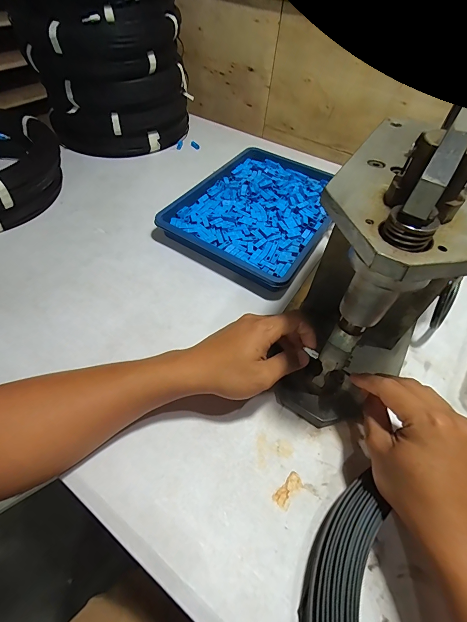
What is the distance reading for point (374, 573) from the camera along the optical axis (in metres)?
0.293

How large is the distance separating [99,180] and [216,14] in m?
0.520

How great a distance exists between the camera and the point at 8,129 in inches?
22.32

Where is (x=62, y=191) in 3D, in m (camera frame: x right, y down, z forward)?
(-0.320, -0.224, 0.567)

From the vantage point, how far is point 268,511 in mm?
311

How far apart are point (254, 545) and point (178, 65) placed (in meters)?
0.779

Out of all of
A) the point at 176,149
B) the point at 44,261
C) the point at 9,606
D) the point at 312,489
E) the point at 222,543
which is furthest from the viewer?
the point at 9,606

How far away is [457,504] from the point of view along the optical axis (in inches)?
9.62

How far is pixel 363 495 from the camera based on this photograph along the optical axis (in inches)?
11.68

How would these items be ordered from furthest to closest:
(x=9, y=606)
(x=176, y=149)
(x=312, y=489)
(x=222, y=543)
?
(x=9, y=606) > (x=176, y=149) > (x=312, y=489) > (x=222, y=543)

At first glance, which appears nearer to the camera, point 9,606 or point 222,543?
point 222,543

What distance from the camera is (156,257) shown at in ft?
1.647

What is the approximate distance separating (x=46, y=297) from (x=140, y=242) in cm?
16.8

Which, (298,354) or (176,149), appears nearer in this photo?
(298,354)

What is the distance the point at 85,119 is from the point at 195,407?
58.5 cm

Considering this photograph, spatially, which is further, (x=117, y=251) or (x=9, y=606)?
(x=9, y=606)

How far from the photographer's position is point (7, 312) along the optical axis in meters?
0.409

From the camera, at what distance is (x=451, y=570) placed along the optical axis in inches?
9.09

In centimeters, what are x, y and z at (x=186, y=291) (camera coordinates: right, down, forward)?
(-7.0, -3.1, 46.6)

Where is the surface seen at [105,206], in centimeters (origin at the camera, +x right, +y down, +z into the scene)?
(-23.0, -18.9, 55.2)

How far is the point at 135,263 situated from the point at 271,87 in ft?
2.003

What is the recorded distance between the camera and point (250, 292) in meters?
0.478

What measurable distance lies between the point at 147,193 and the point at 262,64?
470mm
